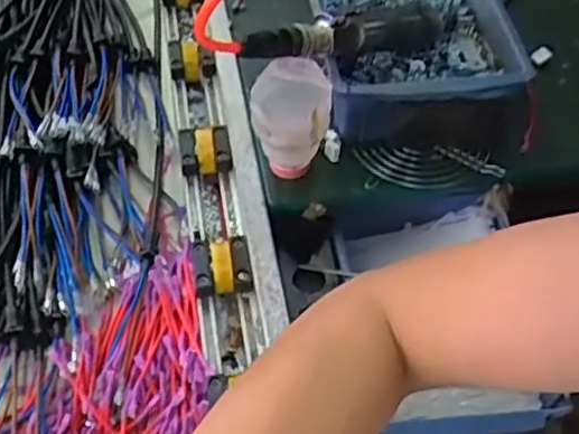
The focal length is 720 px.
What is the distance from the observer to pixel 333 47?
62.7 centimetres

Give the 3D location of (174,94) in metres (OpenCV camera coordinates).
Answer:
(-0.132, -0.140, 0.821)

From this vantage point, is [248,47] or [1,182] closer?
[248,47]

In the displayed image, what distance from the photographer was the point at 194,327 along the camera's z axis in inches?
24.88

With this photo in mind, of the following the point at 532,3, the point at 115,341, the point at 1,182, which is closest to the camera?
the point at 115,341

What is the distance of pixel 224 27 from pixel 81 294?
353mm

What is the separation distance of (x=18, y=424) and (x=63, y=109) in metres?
0.35

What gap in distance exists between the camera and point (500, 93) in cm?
65.1

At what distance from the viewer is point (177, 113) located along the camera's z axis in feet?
2.66

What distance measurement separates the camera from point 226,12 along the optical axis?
0.81 m

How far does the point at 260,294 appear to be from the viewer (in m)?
0.60

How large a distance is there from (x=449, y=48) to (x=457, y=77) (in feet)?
0.19

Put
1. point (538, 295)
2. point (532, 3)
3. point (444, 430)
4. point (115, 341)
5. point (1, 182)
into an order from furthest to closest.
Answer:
point (532, 3), point (1, 182), point (115, 341), point (444, 430), point (538, 295)

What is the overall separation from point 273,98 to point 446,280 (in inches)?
12.60

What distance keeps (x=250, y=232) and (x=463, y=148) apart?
221 millimetres

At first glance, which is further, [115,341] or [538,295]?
[115,341]

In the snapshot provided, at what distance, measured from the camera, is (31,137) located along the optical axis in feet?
2.45

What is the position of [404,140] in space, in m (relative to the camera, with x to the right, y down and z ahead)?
(0.108, -0.072, 0.683)

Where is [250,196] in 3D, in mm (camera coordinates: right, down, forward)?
(-36, -19, 670)

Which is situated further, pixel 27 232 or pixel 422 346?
pixel 27 232

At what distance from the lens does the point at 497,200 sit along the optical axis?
0.70 meters

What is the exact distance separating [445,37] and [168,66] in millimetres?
316

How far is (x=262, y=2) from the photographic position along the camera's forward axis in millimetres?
849
